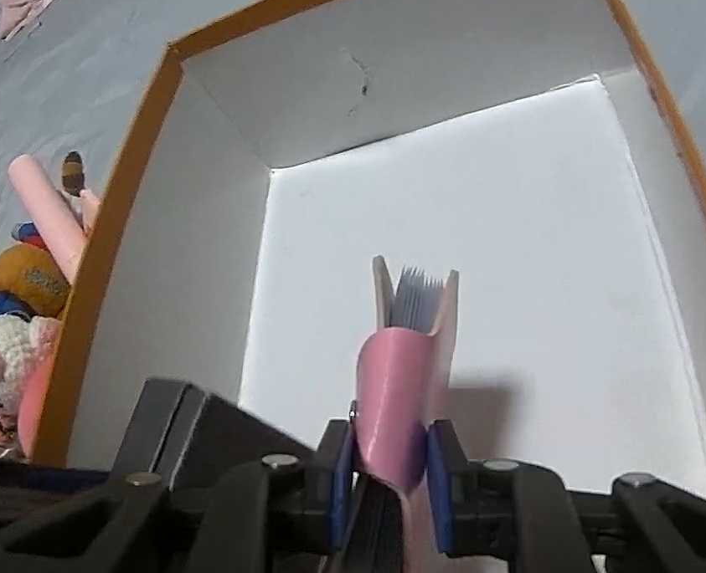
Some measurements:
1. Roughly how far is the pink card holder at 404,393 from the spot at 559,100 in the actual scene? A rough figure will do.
0.24 m
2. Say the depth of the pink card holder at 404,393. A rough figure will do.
0.14 m
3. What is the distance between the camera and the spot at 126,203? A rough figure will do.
0.26 m
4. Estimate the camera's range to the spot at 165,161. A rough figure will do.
0.29 m
